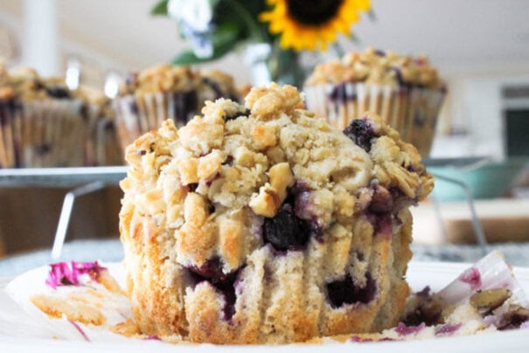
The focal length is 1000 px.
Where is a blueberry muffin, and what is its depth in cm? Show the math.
Position in the image: (269, 223)
Opposite edges: (122, 236), (429, 191)
Size in pixels = sqrt((429 - 122)^2 + (236 - 191)^2) = 310 px
Real size: about 7.4 cm
Distance = focal length * real size / size in pixels = 1000 * 7.4 / 310 = 23.9 cm
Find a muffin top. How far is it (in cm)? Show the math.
Position in the image: (267, 176)
Opposite edges: (123, 189), (420, 165)
Size in pixels = sqrt((420 - 123)^2 + (189 - 165)^2) = 298 px
Real size: about 7.1 cm
Distance = focal length * real size / size in pixels = 1000 * 7.1 / 298 = 23.8 cm
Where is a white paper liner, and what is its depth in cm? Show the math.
Position in the image: (384, 103)
Opposite edges: (305, 93), (436, 117)
Size in pixels = sqrt((436 - 305)^2 + (117 - 93)^2) = 133 px
Real size: about 7.5 cm
Distance = focal length * real size / size in pixels = 1000 * 7.5 / 133 = 56.4 cm
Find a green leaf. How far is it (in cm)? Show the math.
Position in the image: (219, 44)
Opposite edges: (174, 64), (239, 31)
Size in pixels = sqrt((239 - 174)^2 + (64 - 31)^2) = 73 px
Real size: about 4.7 cm
Distance = focal length * real size / size in pixels = 1000 * 4.7 / 73 = 64.4 cm
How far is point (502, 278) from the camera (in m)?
0.255
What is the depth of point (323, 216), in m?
0.233
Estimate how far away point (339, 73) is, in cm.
55.9
